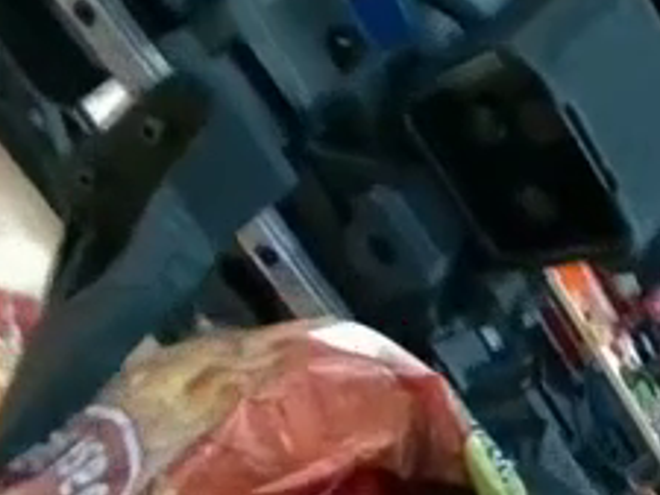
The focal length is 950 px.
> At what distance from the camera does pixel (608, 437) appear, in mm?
Approximately 3134 mm
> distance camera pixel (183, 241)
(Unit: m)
Approximately 0.176 m
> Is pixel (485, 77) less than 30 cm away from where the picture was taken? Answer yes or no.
Yes
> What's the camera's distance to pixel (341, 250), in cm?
Approximately 20.6 cm
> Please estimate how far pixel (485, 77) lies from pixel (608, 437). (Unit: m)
Approximately 3.168 m
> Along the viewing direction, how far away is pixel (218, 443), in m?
Approximately 0.105 m
